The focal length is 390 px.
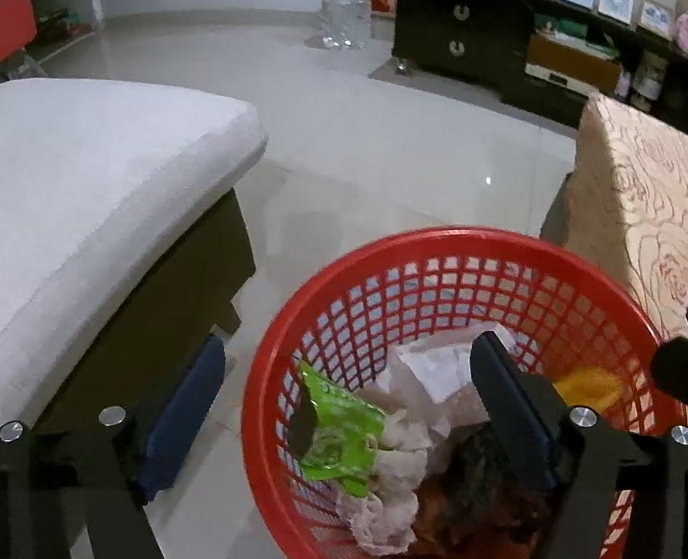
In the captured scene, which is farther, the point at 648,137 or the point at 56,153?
the point at 648,137

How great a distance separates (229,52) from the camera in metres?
1.587

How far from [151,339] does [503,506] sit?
1.274 feet

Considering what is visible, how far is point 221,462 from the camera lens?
1.853 feet

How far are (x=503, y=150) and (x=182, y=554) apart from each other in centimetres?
126.6

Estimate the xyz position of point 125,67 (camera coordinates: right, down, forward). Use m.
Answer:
(-1.193, -1.111, 1.618)

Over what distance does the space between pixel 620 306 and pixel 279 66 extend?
1.622 metres

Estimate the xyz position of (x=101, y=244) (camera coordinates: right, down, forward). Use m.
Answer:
(-0.200, -0.024, 0.273)

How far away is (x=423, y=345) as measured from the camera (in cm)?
24.4

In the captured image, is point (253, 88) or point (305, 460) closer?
point (305, 460)

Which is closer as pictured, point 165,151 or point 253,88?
point 165,151

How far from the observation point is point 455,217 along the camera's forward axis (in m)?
0.894

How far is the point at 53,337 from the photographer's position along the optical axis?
0.792 feet

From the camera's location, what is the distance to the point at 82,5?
220.1 cm

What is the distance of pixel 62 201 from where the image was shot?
283mm

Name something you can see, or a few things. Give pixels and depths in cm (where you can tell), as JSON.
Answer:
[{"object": "white cushioned bench", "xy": [33, 225], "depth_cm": 26.4}, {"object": "red mesh basket", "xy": [471, 254]}, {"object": "green snack packet", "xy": [339, 430], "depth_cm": 17.3}, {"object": "pale tiled floor", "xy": [395, 154], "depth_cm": 104.4}]

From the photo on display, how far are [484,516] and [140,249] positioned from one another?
0.328 meters

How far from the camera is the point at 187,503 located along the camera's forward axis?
0.517 m
